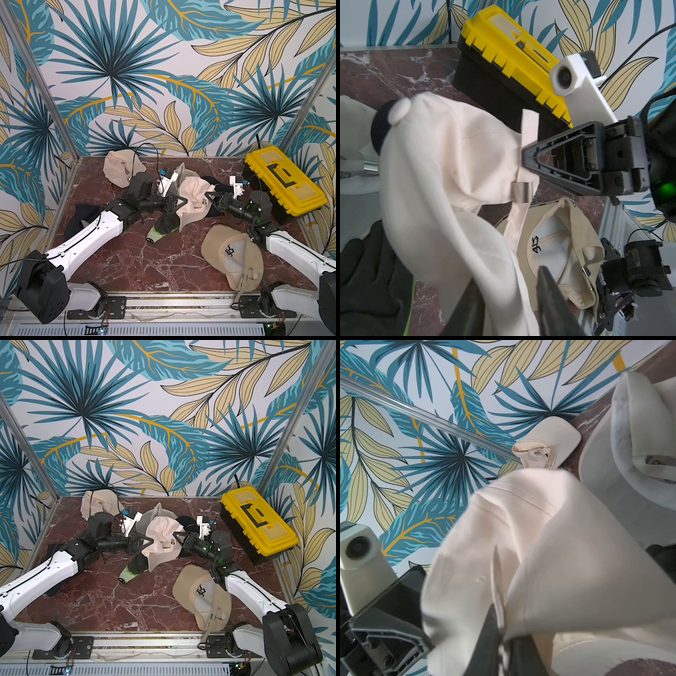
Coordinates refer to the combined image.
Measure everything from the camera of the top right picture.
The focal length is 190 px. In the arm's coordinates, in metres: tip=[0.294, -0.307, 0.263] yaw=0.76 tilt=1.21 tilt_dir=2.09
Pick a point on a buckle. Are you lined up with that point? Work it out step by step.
Buckle: pixel (523, 195)
Going straight down, the gripper lands at: (416, 308)
Error right in the picture ≈ 0.023 m
Error up in the picture ≈ 0.058 m
Picture right, in the arm's axes = (cos(yaw), sin(yaw)) = (cos(0.76), sin(0.76)) = (0.725, 0.689)
Picture up, in the arm's axes = (-sin(yaw), cos(yaw)) = (-0.689, 0.725)
Move = error right × picture right + error up × picture up = 0.023 × (0.725, 0.689) + 0.058 × (-0.689, 0.725) = (-0.023, 0.058) m
New position = tip + move = (0.294, -0.307) + (-0.023, 0.058) = (0.271, -0.249) m
Distance to move = √((-0.023)² + 0.058²) = 0.062 m
Lined up (within 0.02 m)? 0.062 ≥ 0.02, so no
